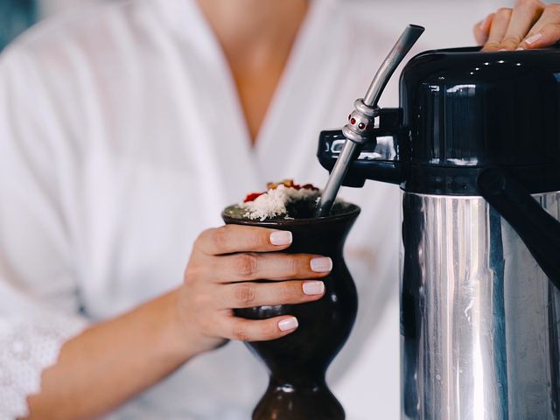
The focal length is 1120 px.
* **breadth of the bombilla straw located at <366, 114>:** 0.011m.
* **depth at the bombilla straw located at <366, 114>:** 0.683m.
